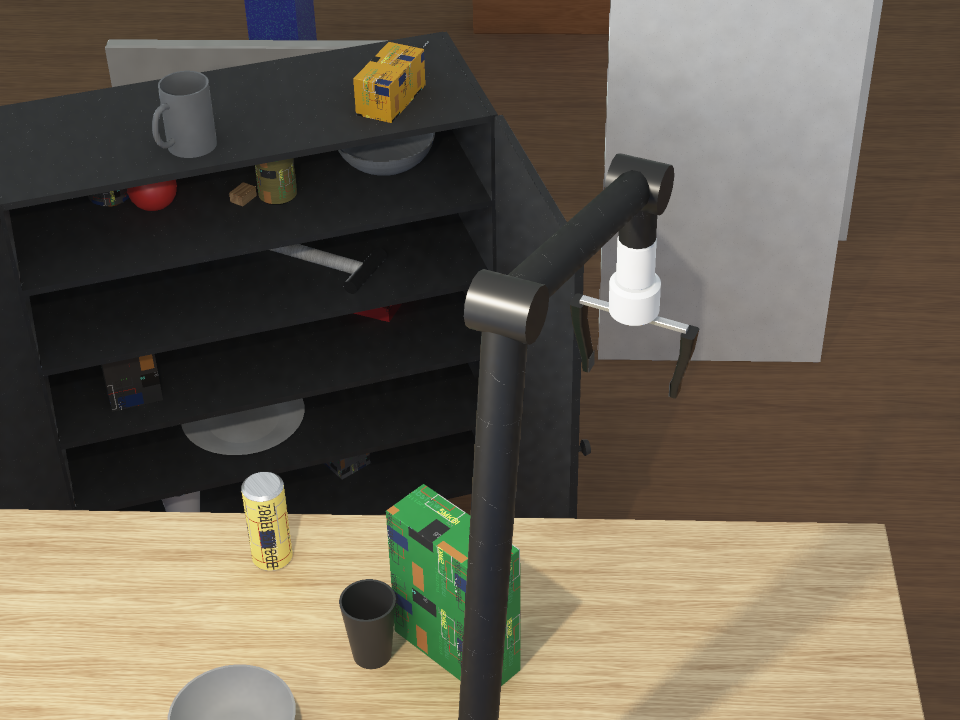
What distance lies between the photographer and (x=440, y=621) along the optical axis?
1.968 m

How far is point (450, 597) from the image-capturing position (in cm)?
192.1

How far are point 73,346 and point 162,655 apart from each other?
0.904m

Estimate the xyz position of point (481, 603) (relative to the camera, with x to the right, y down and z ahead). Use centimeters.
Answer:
(0.1, 23.1, 157.3)

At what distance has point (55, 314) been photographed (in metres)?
2.875

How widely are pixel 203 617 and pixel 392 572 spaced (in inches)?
10.66

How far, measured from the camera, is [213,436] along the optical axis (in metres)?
3.116

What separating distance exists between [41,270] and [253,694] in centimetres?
100.0

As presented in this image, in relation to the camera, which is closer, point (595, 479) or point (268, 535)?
point (268, 535)

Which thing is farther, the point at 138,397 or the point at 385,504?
the point at 385,504

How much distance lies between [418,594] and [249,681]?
228mm

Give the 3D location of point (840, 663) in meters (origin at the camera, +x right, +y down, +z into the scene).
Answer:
(0.438, 0.369, 2.017)

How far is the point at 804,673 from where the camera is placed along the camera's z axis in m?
2.006

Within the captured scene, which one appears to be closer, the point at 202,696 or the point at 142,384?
the point at 202,696

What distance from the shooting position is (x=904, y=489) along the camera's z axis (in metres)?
3.238

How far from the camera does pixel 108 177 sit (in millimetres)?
2596

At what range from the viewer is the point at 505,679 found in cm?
199.8
